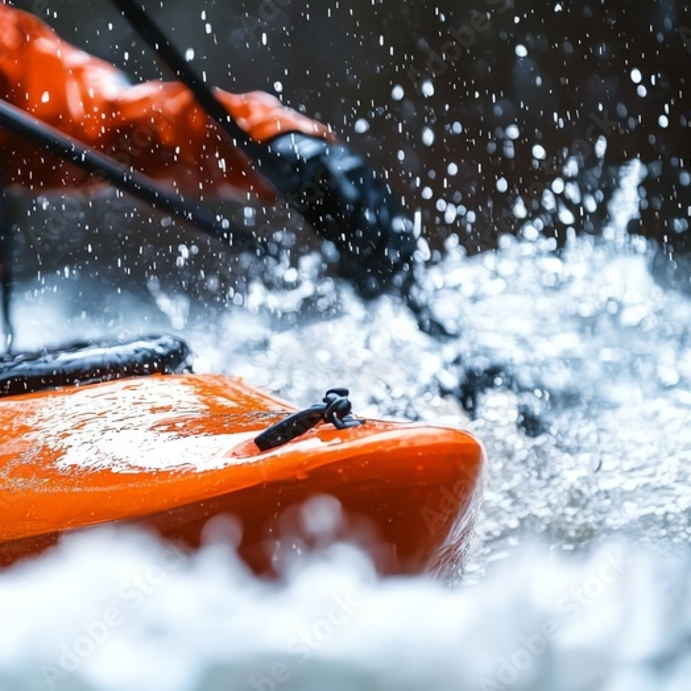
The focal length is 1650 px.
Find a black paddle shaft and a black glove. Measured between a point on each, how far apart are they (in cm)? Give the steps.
Black paddle shaft: pixel (96, 164), depth ≈ 208.0 cm
Black glove: pixel (346, 209), depth ≈ 216.5 cm
Gap in the image plane ≈ 32.5 cm
Depth gap = 216.5 − 208.0 = 8.5 cm
Straight-line distance = √(gap in the image plane² + depth gap²) = √(32.5² + 8.5²) = 33.6 cm
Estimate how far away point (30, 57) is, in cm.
220.3
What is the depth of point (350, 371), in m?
2.616
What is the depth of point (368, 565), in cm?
151.2
